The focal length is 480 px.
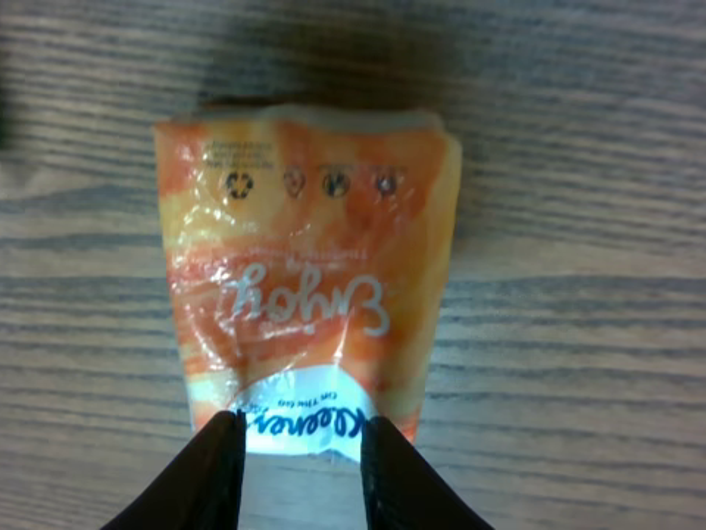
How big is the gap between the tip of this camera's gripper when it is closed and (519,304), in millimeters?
59

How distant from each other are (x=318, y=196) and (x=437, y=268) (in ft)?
0.088

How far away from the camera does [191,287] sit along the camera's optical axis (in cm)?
8.8

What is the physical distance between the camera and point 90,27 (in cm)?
9.2

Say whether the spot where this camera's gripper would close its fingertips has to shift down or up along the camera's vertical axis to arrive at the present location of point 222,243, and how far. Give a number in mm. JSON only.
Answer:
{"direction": "up", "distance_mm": 38}

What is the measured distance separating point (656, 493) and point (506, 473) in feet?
0.130

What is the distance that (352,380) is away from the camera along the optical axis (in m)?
0.095

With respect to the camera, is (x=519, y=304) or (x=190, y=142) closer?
(x=190, y=142)

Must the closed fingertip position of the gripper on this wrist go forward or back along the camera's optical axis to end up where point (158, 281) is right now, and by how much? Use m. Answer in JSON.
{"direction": "forward", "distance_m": 0.024}

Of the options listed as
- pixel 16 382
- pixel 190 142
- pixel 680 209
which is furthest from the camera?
pixel 16 382

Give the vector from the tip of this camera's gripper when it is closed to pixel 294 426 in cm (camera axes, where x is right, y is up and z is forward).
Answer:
(-0.2, 0.2, 0.2)

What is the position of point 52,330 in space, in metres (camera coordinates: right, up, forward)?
(-0.085, -0.019, 0.127)

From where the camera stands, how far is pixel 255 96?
97 mm

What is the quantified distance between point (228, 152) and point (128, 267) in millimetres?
54

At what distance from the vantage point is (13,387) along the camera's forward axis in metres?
0.137

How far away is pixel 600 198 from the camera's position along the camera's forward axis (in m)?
0.104

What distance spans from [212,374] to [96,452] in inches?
3.42

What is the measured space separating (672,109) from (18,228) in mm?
148

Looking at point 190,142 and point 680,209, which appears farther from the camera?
point 680,209

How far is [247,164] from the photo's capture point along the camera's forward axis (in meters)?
0.081

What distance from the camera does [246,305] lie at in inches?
3.49

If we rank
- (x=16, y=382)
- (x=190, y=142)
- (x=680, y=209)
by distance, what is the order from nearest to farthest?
1. (x=190, y=142)
2. (x=680, y=209)
3. (x=16, y=382)

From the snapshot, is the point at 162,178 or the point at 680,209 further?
the point at 680,209

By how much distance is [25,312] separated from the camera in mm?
124

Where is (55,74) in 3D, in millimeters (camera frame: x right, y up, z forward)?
(-64, 41, 96)

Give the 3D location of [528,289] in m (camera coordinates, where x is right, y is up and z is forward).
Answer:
(0.040, -0.006, 0.114)

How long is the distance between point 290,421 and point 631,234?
8.2 cm
